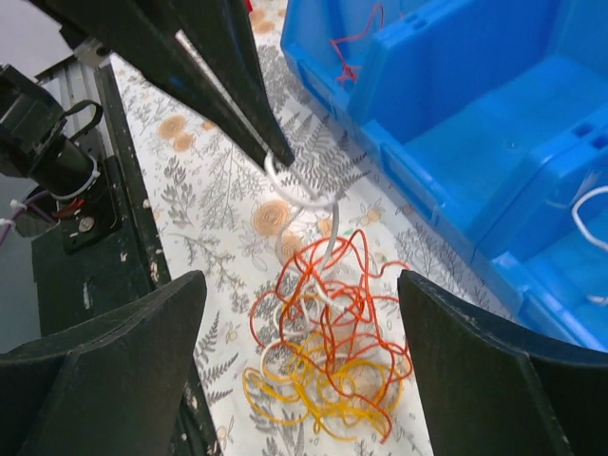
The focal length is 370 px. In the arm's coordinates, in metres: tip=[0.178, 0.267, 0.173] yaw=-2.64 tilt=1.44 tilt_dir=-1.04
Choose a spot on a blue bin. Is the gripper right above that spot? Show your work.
Blue bin: at (476, 104)
Spot straight below the gripper: (356, 367)
Gap right in the image ≈ 0.137 m
Gap up in the image ≈ 0.236 m
Image right, in the arm's axes = (cos(yaw), sin(yaw)) = (cos(-2.64), sin(-2.64)) = (-0.877, -0.481)
Image up, in the arm's axes = (-sin(yaw), cos(yaw)) = (0.481, -0.877)
Move = gap right × image right + gap up × image up = 0.137 × (-0.877, -0.481) + 0.236 × (0.481, -0.877) = (-0.007, -0.273) m
New position = tip + move = (0.178, 0.267) + (-0.007, -0.273) = (0.171, -0.006) m
Length of the move = √((-0.007)² + (-0.273)²) = 0.273 m
Lined up (within 0.02 m)? 0.273 ≥ 0.02, so no
